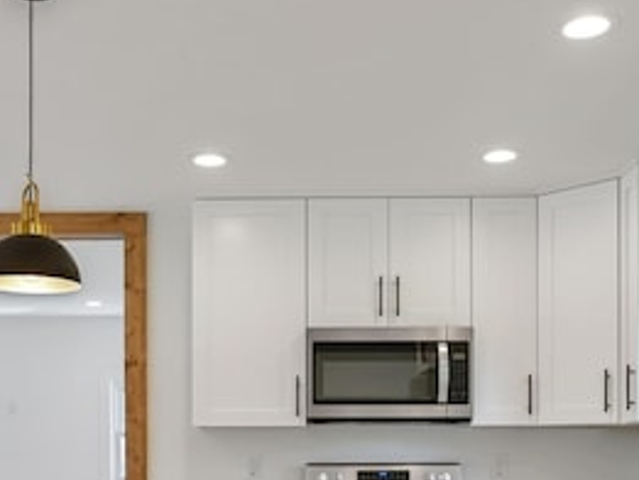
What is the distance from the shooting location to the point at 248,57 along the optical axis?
2681 mm

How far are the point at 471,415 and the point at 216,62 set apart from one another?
82.6 inches

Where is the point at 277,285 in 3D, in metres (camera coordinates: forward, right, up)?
(4.08, -0.20, -0.22)

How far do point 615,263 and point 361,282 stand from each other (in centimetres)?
110

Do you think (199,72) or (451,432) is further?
(451,432)

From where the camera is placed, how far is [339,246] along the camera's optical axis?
413 cm

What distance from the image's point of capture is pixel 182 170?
3766 millimetres

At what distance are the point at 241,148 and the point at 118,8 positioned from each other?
1180mm

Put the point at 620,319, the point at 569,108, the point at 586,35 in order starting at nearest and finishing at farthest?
the point at 586,35 → the point at 569,108 → the point at 620,319

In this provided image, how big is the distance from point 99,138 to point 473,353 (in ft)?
6.30

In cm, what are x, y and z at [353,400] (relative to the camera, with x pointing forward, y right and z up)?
(395, 15, -73)

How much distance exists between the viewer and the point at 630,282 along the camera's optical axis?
12.3ft

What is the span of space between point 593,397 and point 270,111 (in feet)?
6.20

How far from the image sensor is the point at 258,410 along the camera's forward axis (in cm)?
399

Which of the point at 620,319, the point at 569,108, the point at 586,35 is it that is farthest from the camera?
the point at 620,319

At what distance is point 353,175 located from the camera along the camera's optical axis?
388 centimetres

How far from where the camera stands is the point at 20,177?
3.81 metres

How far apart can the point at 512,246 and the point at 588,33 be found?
5.63 feet

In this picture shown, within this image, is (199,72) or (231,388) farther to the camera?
(231,388)

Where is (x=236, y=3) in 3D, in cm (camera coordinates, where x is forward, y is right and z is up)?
(237, -22, 59)

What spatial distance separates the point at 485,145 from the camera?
3.51m

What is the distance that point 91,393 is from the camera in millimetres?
7827
